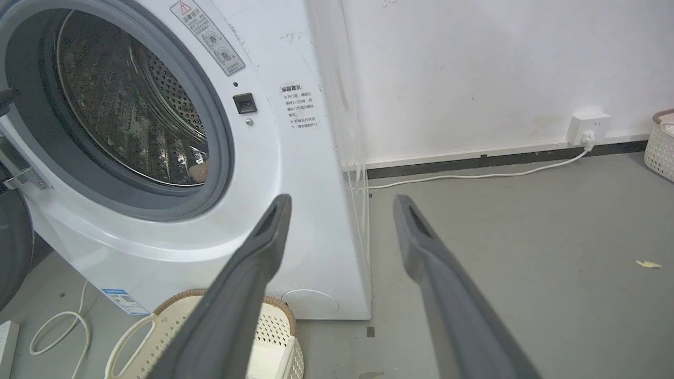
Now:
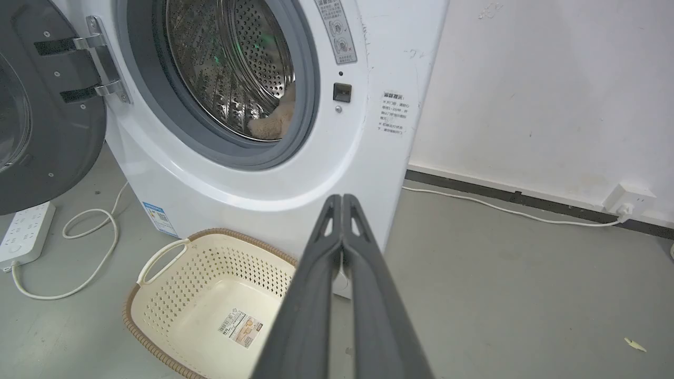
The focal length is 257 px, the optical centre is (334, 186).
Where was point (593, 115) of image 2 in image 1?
[522, 60]
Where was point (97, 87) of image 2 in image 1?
[6, 181]
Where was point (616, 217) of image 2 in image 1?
[582, 147]
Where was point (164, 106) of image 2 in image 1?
[84, 179]
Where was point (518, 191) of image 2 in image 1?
[483, 155]
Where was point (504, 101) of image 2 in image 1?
[436, 74]
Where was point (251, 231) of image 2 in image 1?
hidden
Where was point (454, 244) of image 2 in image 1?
[439, 226]
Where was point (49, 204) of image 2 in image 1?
[11, 323]
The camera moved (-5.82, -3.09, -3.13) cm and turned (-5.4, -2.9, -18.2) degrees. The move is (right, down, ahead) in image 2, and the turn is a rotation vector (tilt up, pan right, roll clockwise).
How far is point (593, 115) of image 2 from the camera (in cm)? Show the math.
Same point in image 1: (522, 60)
Lens distortion: too large to triangulate
Depth ≈ 65.3 cm
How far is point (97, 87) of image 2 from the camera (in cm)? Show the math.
Same point in image 1: (6, 181)
Lens distortion: too large to triangulate
Depth ≈ 41.3 cm
